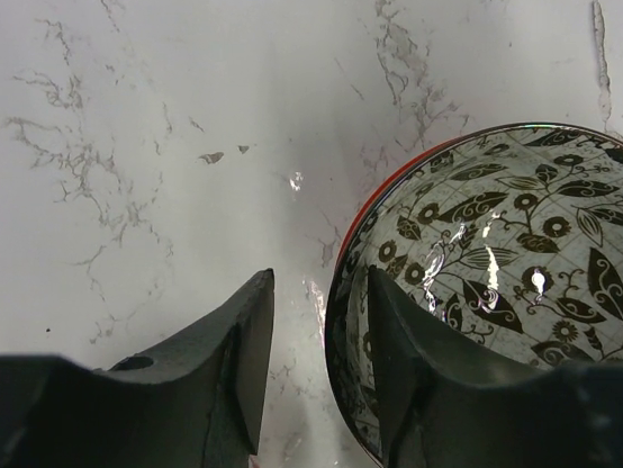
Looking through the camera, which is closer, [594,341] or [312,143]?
[594,341]

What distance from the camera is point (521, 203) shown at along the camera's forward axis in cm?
15.8

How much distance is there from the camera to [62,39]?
19.6 centimetres

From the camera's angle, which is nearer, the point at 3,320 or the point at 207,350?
the point at 207,350

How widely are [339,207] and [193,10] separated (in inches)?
4.18

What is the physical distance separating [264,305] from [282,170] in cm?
9.2

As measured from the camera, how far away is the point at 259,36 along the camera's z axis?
188 mm

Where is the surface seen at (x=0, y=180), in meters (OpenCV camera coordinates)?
(-0.149, -0.026, 0.214)

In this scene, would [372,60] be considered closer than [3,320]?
Yes

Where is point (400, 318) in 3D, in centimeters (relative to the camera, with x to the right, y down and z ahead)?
(2.0, 1.9, 9.7)

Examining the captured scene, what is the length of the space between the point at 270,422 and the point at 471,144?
175mm

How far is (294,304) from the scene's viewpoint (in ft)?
0.70

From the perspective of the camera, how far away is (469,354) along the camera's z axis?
0.249ft

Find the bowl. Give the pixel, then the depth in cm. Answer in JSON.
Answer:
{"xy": [521, 244], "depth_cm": 16.6}

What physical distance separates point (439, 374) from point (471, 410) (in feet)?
0.04

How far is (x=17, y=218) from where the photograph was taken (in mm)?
217

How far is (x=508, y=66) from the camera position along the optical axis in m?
0.18

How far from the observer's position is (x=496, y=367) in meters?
0.07
